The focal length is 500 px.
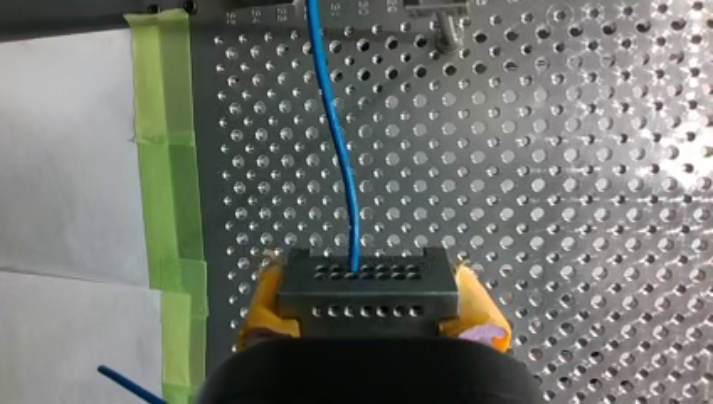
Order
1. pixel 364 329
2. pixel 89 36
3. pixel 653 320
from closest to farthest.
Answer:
pixel 364 329 < pixel 653 320 < pixel 89 36

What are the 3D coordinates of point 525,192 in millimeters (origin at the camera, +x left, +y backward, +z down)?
(-115, -349, -16)

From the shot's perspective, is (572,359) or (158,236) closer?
(572,359)

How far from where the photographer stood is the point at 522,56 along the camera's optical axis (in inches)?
13.29

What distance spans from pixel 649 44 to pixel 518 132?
0.094m

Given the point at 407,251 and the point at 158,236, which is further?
the point at 158,236

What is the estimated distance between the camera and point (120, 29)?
39.7 centimetres

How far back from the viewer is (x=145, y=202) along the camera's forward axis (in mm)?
412

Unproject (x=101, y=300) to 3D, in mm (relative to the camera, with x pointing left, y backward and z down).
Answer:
(220, -436, 72)

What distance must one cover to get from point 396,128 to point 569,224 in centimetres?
13.6

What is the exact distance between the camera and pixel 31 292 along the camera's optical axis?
45.2 centimetres

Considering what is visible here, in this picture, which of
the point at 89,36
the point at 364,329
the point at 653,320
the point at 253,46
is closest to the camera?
the point at 364,329

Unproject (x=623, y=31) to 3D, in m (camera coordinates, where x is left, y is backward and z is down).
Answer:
(-0.168, -0.323, -0.118)

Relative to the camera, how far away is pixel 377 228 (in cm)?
37.6

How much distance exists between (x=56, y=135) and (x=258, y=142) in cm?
18.0

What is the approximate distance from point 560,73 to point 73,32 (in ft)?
1.224

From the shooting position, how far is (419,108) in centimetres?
35.6

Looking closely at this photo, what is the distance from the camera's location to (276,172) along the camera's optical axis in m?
0.387

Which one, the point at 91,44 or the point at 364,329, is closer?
the point at 364,329

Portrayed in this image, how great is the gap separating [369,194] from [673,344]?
0.231 metres

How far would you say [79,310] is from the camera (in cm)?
44.4

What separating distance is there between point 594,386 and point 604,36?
23.8 centimetres

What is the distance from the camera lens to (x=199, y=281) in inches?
16.18
